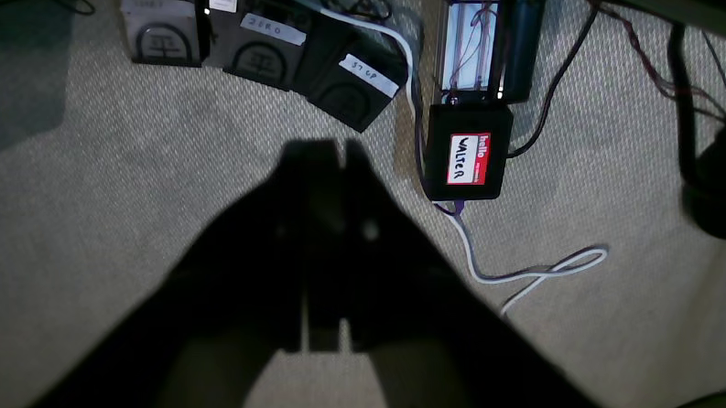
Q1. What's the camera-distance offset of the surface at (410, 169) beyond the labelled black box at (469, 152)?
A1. by 93mm

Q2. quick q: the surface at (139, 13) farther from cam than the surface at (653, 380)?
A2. No.

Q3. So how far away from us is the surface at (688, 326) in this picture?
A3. 859mm.

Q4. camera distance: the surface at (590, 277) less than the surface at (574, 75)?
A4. No.

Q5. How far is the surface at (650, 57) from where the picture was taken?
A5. The surface at (650, 57) sits about 631mm away.

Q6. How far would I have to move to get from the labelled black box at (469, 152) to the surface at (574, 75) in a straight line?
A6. ~172mm

